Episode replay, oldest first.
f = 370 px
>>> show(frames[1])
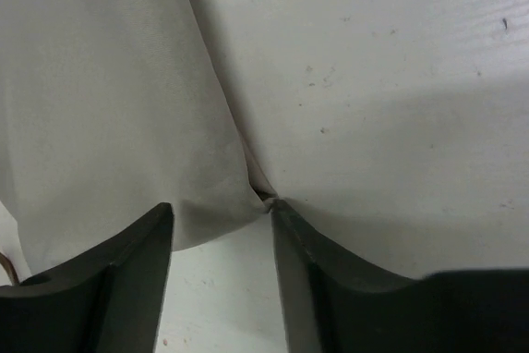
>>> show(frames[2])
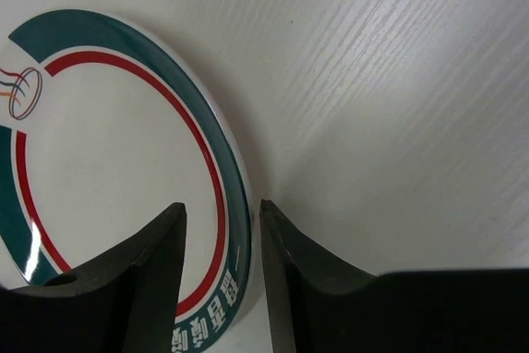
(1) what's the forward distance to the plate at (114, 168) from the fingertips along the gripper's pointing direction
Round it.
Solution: 5 centimetres
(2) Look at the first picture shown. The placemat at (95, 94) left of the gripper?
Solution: Yes
